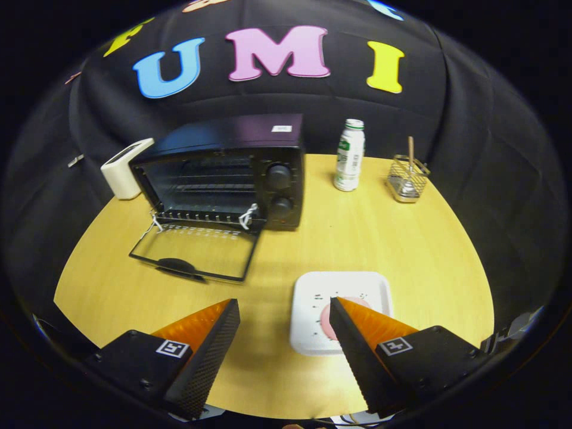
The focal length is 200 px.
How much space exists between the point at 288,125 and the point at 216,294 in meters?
0.362

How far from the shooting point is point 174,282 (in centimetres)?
29.3

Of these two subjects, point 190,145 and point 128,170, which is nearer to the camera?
point 190,145

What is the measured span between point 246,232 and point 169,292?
20.3cm

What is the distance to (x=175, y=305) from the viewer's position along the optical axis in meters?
0.258

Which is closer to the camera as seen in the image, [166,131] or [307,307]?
[307,307]

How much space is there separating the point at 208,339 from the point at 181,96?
825 millimetres

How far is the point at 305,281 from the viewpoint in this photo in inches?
11.62

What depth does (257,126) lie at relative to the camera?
32.9 cm

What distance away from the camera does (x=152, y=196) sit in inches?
13.92

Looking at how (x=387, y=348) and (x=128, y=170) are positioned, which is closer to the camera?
(x=387, y=348)

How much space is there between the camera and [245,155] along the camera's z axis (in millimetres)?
261

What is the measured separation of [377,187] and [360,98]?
0.441 m

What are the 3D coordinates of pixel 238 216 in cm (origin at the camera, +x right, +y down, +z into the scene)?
(-8.9, 0.4, 35.6)

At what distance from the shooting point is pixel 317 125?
0.682 meters

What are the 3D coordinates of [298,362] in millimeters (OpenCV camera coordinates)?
(17, 232, 192)

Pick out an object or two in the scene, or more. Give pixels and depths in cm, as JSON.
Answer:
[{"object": "white plate", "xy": [318, 286], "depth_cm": 29.0}, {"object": "wooden table", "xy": [377, 238], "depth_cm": 36.5}, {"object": "white bottle", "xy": [349, 156], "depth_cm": 41.8}, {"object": "white box", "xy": [124, 167], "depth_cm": 41.9}, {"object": "black toaster oven", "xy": [234, 173], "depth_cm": 46.3}]

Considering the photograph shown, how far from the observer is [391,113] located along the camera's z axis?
2.053 ft
